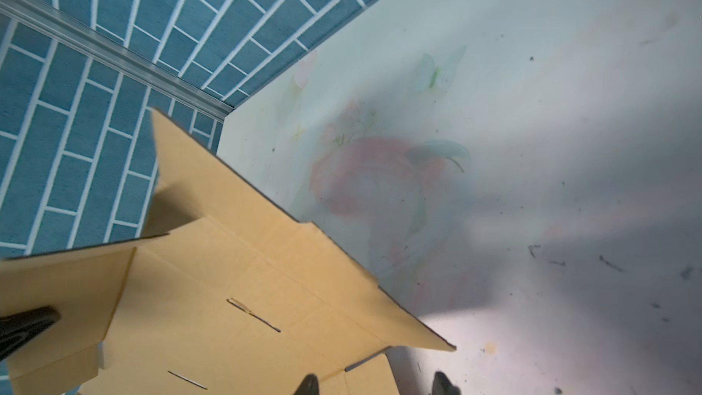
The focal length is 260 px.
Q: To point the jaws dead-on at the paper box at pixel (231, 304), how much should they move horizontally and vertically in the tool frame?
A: The alignment correction needed for the paper box at pixel (231, 304) in gripper coordinates is 9.4 centimetres to the left and 3.0 centimetres down.
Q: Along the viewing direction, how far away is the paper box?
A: The depth of the paper box is 17.7 centimetres.
